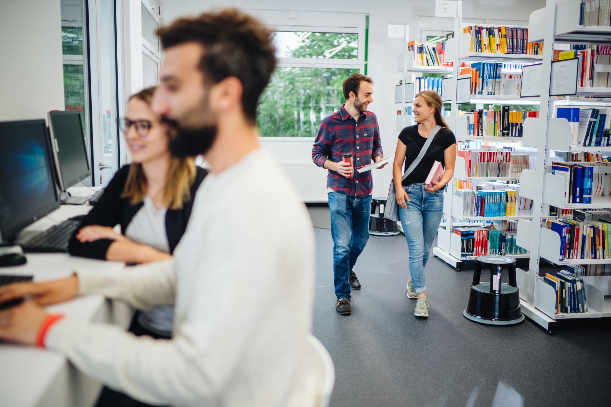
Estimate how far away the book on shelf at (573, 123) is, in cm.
291.2
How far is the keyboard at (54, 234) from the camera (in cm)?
160.4
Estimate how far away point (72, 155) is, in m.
2.26
